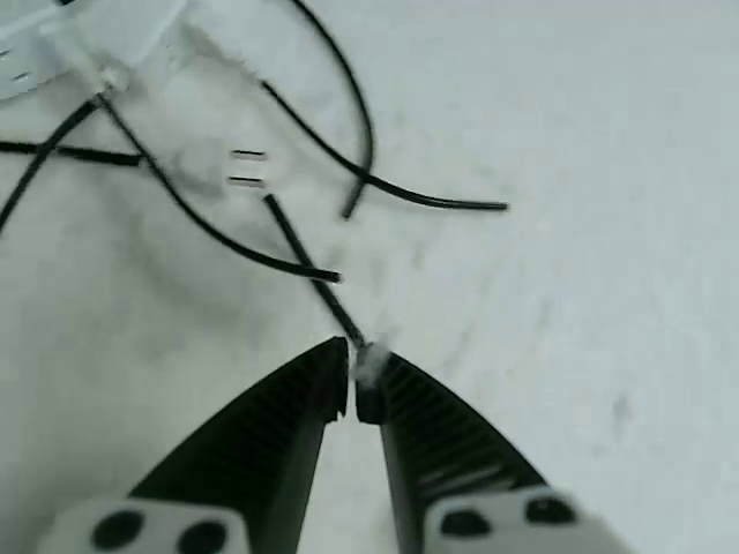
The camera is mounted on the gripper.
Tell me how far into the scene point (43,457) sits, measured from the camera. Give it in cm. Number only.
19.4

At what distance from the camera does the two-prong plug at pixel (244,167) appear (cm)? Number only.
22.6

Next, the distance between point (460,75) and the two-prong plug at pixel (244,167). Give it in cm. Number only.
10.9

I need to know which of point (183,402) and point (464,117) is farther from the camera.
point (464,117)

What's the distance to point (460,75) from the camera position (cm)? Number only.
24.4

